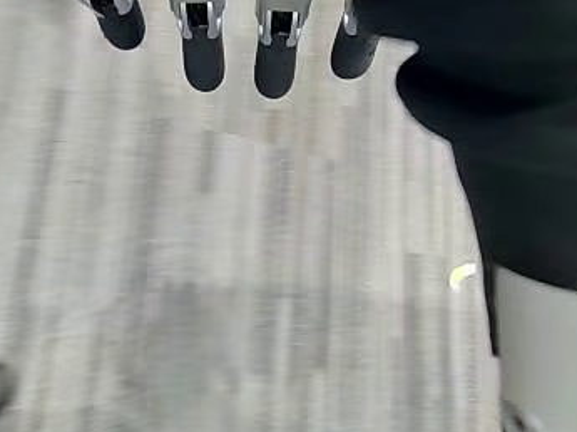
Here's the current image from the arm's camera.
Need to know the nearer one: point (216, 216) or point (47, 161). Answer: It looks like point (47, 161) is nearer.
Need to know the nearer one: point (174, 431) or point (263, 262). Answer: It looks like point (174, 431) is nearer.
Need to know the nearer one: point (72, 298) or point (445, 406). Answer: It looks like point (72, 298) is nearer.
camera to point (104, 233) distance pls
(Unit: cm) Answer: The depth is 62.9 centimeters.
